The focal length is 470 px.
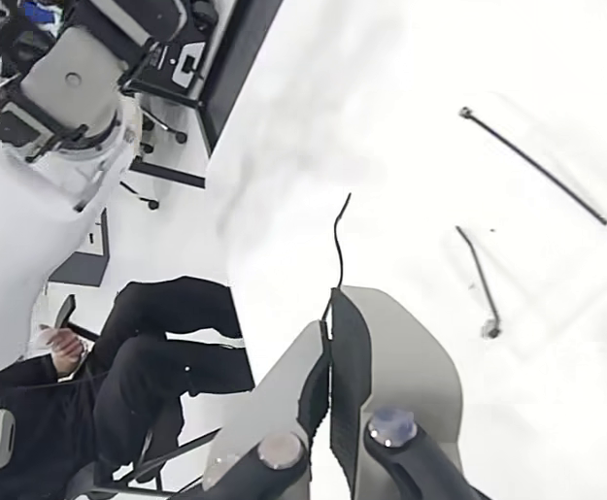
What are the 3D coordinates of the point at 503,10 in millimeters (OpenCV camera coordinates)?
(114, -137, 265)

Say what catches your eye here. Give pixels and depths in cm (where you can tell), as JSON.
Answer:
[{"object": "seated person", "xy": [30, 422], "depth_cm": 121.9}, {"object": "thin black zip tie", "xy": [342, 267]}]

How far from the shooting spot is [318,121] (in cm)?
41.2

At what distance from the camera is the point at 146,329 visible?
1156 millimetres

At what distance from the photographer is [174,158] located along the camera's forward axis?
2411mm

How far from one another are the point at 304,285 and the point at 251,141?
19.7 centimetres

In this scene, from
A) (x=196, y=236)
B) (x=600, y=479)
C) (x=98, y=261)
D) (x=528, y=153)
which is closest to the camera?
(x=600, y=479)

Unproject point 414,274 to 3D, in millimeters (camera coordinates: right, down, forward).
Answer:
(70, 18, 297)

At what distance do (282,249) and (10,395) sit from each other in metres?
1.172

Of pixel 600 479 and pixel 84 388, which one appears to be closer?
pixel 600 479

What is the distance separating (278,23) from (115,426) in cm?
100.9

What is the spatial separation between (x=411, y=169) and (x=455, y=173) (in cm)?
3.9

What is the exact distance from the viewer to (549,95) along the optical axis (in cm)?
23.4

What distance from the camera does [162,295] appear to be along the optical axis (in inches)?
46.02

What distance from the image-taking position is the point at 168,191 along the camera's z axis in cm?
242.0

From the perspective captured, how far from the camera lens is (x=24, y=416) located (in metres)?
1.220

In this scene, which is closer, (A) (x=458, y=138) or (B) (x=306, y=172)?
(A) (x=458, y=138)

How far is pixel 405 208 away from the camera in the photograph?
0.311 m
